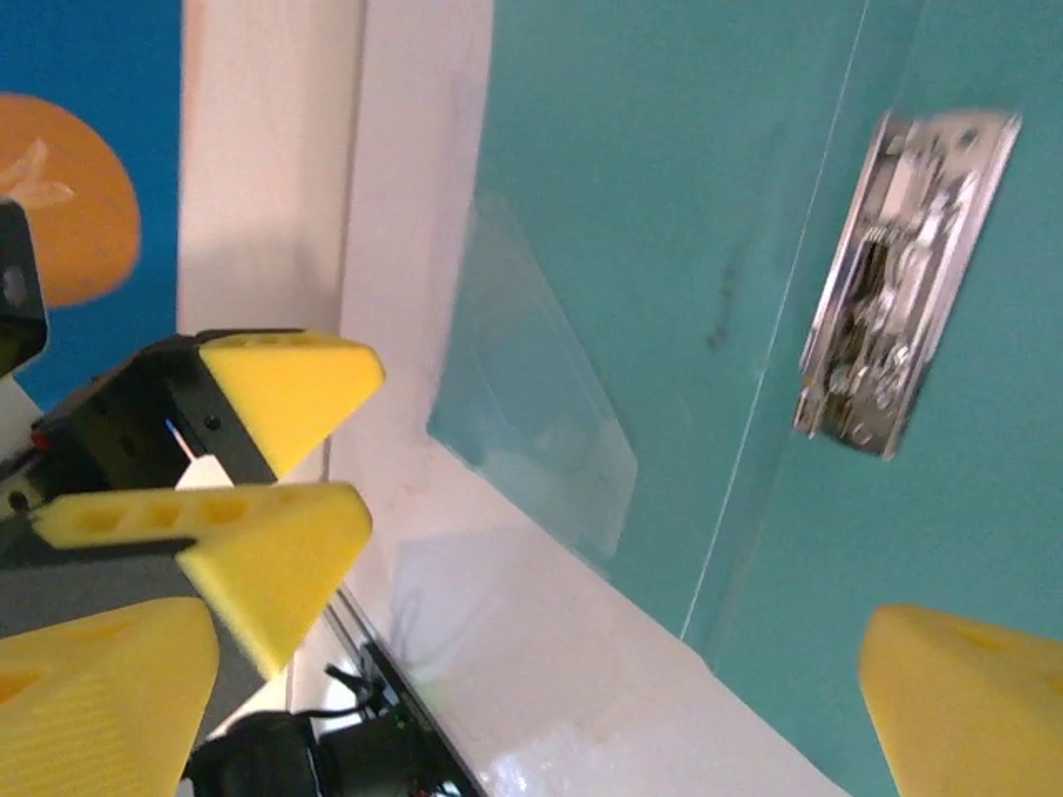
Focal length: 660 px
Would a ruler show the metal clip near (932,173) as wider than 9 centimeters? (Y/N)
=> N.
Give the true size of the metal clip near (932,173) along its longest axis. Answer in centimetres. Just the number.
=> 10.0
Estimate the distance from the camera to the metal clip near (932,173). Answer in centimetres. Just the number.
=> 18.8
